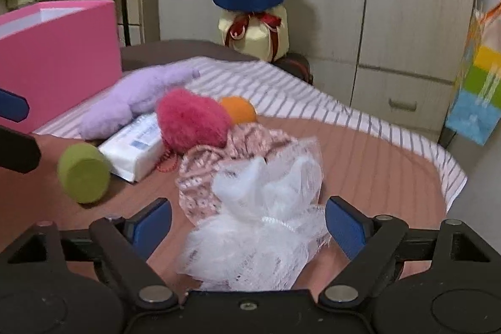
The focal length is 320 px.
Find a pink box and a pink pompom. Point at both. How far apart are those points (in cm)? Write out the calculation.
Pink box: at (45, 61), depth ≈ 27.4 cm
Pink pompom: at (192, 121), depth ≈ 22.0 cm
Difference in the image plane ≈ 18.4 cm
Depth difference = 27.4 - 22.0 = 5.4 cm
Straight-line distance = √(difference in the image plane² + depth difference²) = √(18.4² + 5.4²) = 19.2 cm
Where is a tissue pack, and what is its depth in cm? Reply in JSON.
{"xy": [135, 144], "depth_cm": 23.5}
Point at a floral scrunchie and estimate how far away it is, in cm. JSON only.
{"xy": [243, 146], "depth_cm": 22.0}
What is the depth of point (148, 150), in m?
0.23
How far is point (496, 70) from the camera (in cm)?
41.5
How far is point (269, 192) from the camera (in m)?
0.14
